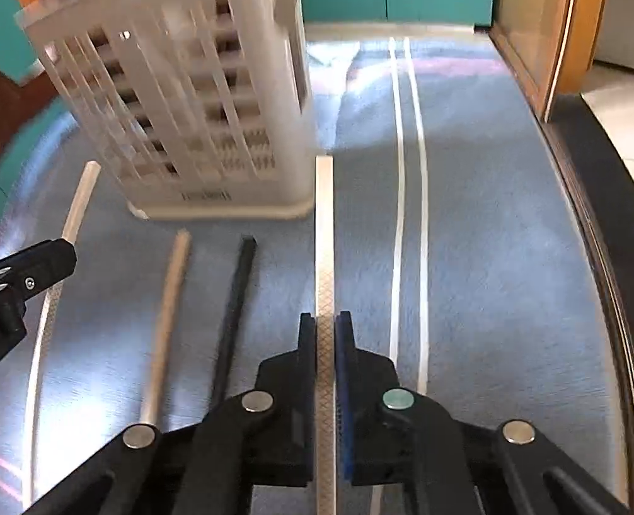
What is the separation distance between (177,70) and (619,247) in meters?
0.86

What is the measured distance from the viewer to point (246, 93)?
0.16 metres

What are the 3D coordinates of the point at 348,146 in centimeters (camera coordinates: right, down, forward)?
(2.0, -7.3, 24.9)

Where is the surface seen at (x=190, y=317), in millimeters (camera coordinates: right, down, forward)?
(-67, 32, 196)

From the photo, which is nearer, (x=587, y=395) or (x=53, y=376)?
(x=587, y=395)

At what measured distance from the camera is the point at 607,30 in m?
0.96

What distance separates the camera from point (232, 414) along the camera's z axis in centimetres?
7.8

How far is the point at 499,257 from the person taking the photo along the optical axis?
179 mm

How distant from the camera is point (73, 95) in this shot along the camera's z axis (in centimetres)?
17.0

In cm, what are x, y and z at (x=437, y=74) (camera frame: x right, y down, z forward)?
(9.6, -14.5, 27.4)

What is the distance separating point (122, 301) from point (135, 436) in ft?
0.53

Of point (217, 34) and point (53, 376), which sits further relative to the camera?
point (53, 376)

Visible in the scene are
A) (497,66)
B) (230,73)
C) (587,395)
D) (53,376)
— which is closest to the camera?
(587,395)

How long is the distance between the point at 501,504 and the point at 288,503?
10.4 cm

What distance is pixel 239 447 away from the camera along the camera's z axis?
0.07 m

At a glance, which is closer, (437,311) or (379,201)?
(437,311)

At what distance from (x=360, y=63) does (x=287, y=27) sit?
6.61 inches

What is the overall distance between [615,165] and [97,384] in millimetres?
1133

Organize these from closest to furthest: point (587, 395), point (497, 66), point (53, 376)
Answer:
point (587, 395) < point (53, 376) < point (497, 66)

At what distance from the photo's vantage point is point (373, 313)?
180 millimetres

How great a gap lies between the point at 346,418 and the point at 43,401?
0.20 m

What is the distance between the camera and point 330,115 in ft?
0.89

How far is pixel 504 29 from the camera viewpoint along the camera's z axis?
3.666 feet
